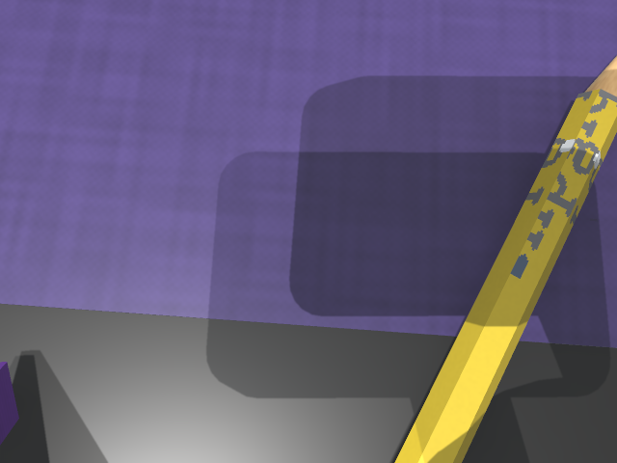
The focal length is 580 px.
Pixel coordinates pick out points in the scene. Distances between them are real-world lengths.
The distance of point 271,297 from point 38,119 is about 5.3 cm.
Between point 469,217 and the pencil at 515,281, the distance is 1.5 cm.
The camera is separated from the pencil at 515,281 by 9.0 cm.
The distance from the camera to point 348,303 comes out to 9.7 cm.
